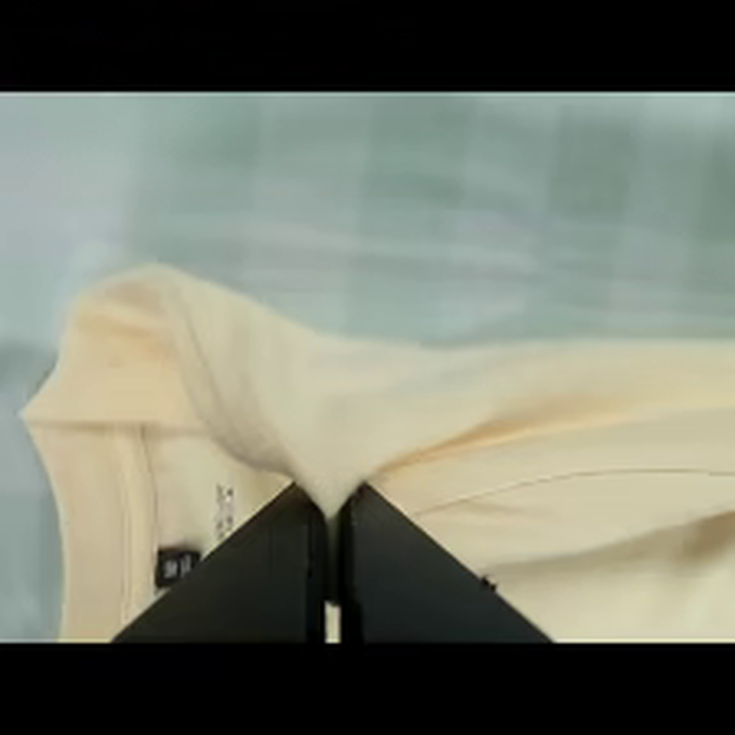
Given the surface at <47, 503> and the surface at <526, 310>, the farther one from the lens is the surface at <526, 310>.
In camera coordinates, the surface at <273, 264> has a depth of 27.6 centimetres.
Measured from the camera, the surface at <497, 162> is 30.0 centimetres away.
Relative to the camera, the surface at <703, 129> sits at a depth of 33.4 centimetres.
